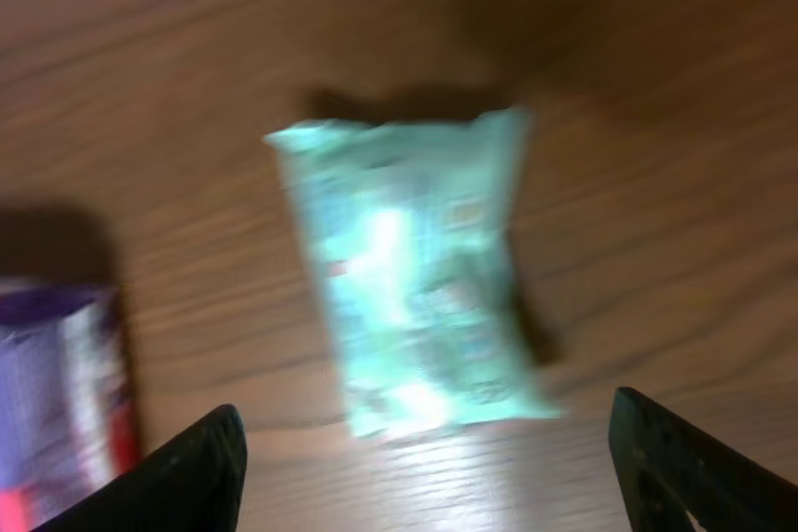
**my fingertips and the packet at [399, 186], less than 10 centimetres apart?**
yes

